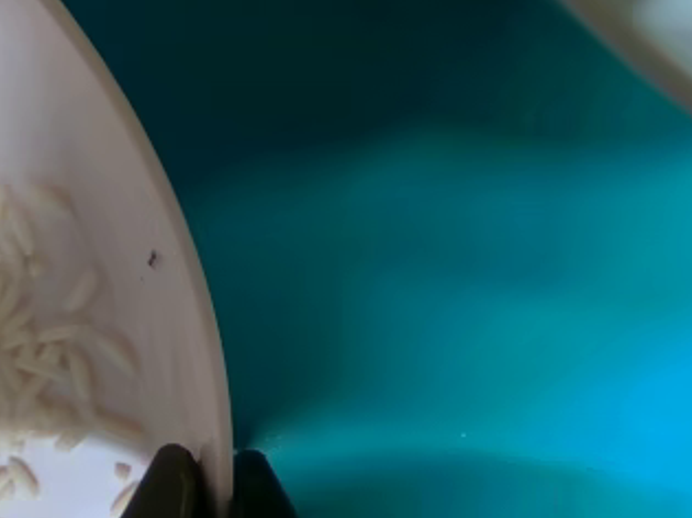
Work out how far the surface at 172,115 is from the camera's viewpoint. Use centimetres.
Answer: around 9.0 centimetres
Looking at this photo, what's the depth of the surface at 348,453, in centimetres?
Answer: around 11.1 centimetres
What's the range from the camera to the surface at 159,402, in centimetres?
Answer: around 9.9 centimetres
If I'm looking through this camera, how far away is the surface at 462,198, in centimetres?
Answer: around 10.0 centimetres
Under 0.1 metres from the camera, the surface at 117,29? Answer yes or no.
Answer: yes
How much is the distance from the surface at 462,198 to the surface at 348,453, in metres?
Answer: around 0.042 metres
